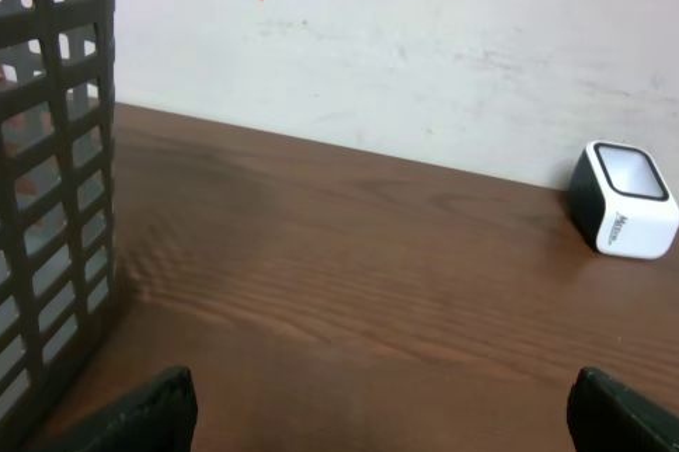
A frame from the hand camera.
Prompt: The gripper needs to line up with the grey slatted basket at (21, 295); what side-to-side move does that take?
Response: left 14.6 cm

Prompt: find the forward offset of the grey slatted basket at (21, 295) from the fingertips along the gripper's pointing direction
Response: 8.3 cm

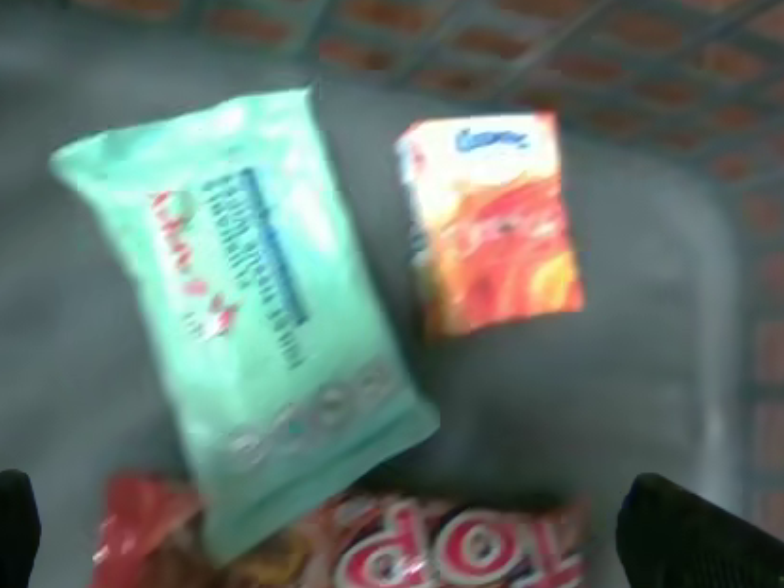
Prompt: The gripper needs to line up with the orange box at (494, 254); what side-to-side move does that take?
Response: right 5.8 cm

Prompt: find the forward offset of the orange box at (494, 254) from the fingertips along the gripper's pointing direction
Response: 12.0 cm

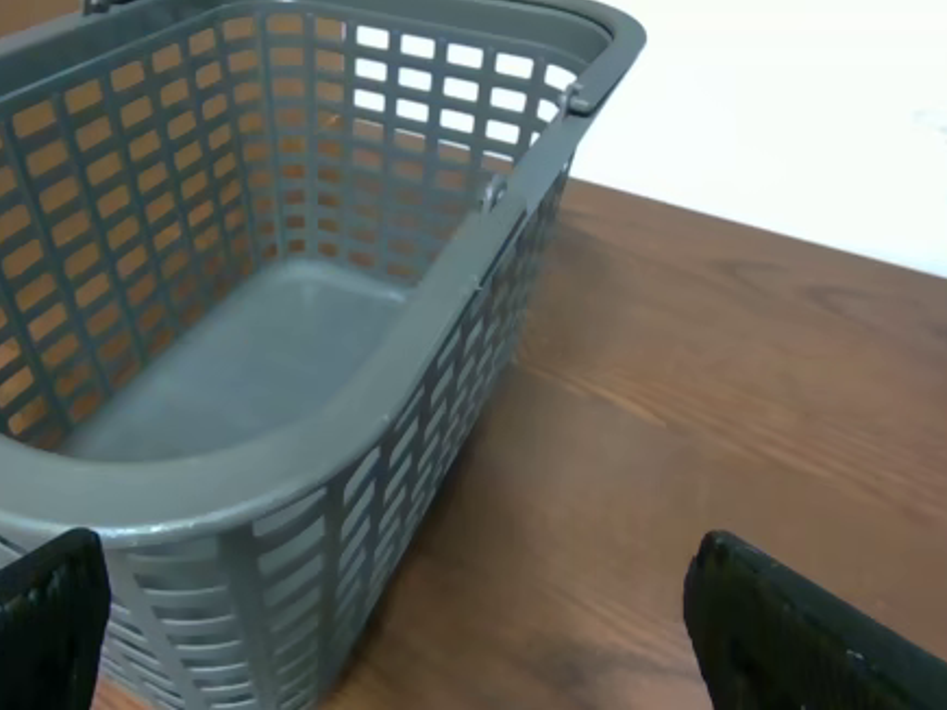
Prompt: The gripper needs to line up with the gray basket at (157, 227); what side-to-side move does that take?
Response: left 16.5 cm

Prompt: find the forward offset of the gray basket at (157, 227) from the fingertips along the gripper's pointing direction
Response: 40.2 cm

